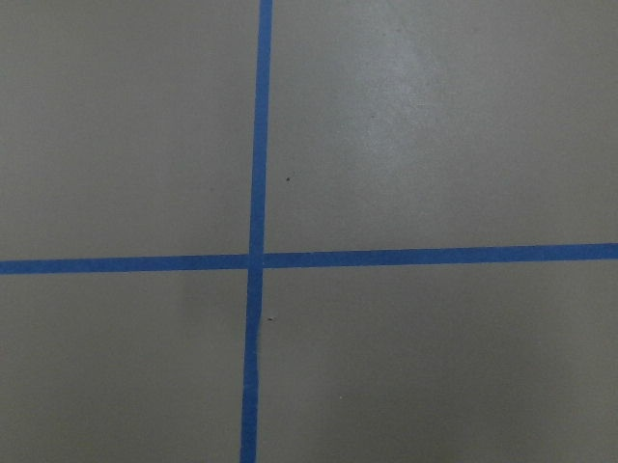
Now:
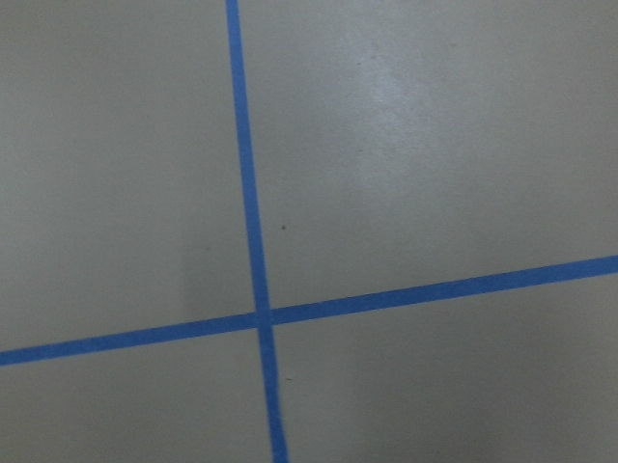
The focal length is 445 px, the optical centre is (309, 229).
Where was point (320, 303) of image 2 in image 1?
[312, 253]
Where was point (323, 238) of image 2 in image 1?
[323, 194]
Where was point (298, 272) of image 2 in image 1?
[296, 222]
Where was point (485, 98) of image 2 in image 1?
[498, 84]
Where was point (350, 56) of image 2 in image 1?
[375, 26]
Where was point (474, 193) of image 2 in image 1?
[474, 171]
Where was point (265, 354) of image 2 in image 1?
[252, 294]
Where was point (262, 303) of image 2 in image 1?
[256, 246]
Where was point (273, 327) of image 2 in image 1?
[264, 270]
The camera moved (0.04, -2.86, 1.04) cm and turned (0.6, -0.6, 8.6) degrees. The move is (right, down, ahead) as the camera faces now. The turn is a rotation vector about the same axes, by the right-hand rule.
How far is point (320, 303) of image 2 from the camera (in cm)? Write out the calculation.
Same point in image 1: (312, 253)
Lens distortion: small
With the camera's turn undone = (312, 253) rotated by (-0.6, 0.6, -8.6) degrees = (321, 257)
Shift in y = 257 − 303 = -46 px
Pixels from centre = 257 − 229 = 28 px
Depth = (focal length × move down − pixels from centre × move ahead) ÷ shift = (445 × (-2.86) − 28 × 1.04) ÷ (-46) = (-1272.7 − 29.12) ÷ (-46) = -1301.82 ÷ (-46) = 28.3 cm
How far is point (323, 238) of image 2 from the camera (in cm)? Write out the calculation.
Same point in image 1: (323, 194)
Lens distortion: small
With the camera's turn undone = (323, 194) rotated by (-0.6, 0.6, -8.6) degrees = (323, 197)
Shift in y = 197 − 238 = -41 px
Pixels from centre = 197 − 229 = -32 px
Depth = (focal length × move down − pixels from centre × move ahead) ÷ shift = (445 × (-2.86) − (-32) × 1.04) ÷ (-41) = (-1272.7 − (-33.28)) ÷ (-41) = -1239.42 ÷ (-41) = 30.2 cm
